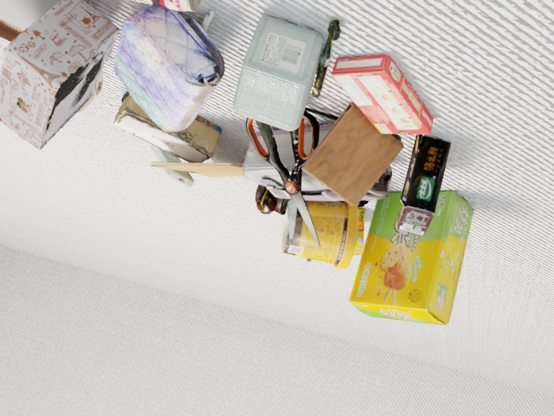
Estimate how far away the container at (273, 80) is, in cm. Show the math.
Opposite edges: (294, 23), (261, 122)
Real span ~ 12.6 cm
Apparent span = sqrt((294 - 261)**2 + (122 - 23)**2) = 104 px
Focal length ~ 690 px
Depth = focal length * real span / apparent span = 690 * 12.6 / 104 = 83.6 cm
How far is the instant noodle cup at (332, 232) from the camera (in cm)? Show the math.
Opposite edges: (340, 202), (340, 268)
Real span ~ 12.9 cm
Apparent span = 268 - 202 = 66 px
Depth = focal length * real span / apparent span = 690 * 12.9 / 66 = 134.9 cm
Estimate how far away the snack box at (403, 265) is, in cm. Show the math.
Opposite edges: (443, 190), (413, 321)
Real span ~ 22.2 cm
Apparent span = sqrt((443 - 413)**2 + (321 - 190)**2) = 134 px
Depth = focal length * real span / apparent span = 690 * 22.2 / 134 = 114.3 cm
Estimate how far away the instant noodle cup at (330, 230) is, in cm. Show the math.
Opposite edges: (283, 234), (361, 233)
Real span ~ 13.4 cm
Apparent span = sqrt((361 - 283)**2 + (234 - 233)**2) = 78 px
Depth = focal length * real span / apparent span = 690 * 13.4 / 78 = 118.5 cm
